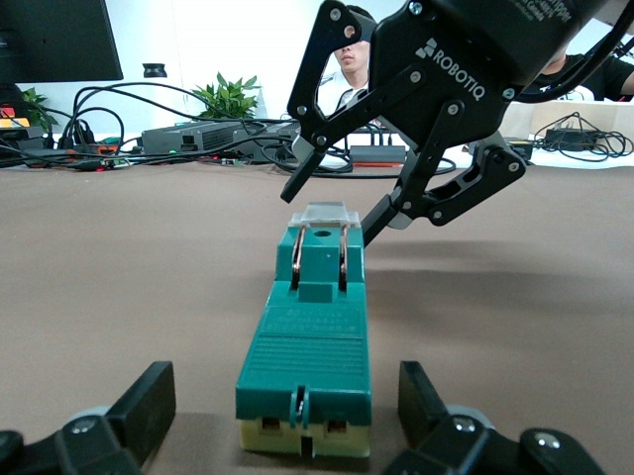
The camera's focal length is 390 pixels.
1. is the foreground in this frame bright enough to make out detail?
Yes, the foreground is lit well enough to see detail clearly.
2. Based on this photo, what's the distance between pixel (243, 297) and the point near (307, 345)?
4.0 in
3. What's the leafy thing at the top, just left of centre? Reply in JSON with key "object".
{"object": "green plant"}
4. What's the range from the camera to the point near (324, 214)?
8.6 in
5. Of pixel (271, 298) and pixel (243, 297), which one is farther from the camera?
pixel (243, 297)
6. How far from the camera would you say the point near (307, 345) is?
5.5 in
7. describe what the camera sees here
A black robot gripper is positioned over a teal and cream device on a brown tabletop, with cables, electronics, plants and people in the background.
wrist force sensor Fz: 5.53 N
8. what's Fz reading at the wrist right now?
The wrist Fz reading is 5.53 N.
